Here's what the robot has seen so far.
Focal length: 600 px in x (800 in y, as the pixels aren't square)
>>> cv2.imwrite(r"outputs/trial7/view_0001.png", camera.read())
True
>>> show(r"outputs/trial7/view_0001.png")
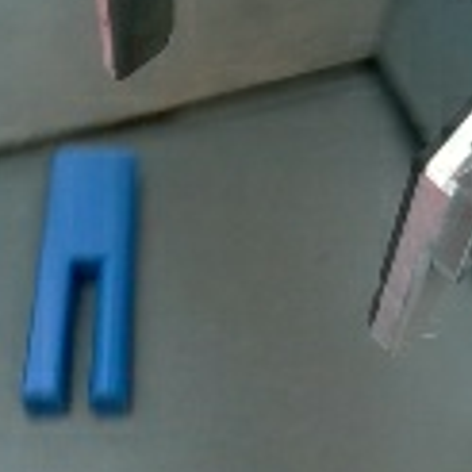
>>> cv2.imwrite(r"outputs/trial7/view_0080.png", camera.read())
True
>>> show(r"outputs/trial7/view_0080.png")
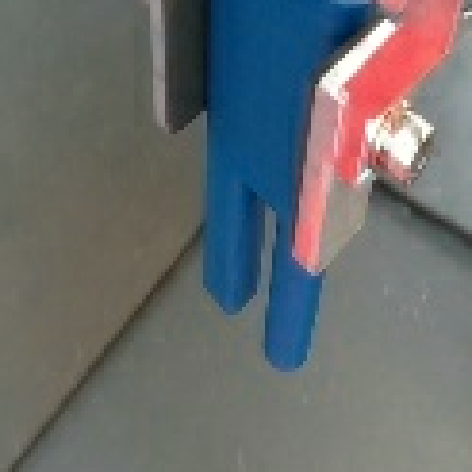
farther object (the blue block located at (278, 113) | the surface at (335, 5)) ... the blue block located at (278, 113)
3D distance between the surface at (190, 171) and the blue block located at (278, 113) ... 0.238 m
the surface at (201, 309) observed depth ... 0.357 m
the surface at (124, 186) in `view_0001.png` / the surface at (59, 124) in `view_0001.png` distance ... 0.051 m
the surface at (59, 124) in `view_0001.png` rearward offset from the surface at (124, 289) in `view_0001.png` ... 0.052 m
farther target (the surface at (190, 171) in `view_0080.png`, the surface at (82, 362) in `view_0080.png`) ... the surface at (190, 171) in `view_0080.png`
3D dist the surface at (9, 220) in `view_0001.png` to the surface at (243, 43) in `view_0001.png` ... 0.138 m
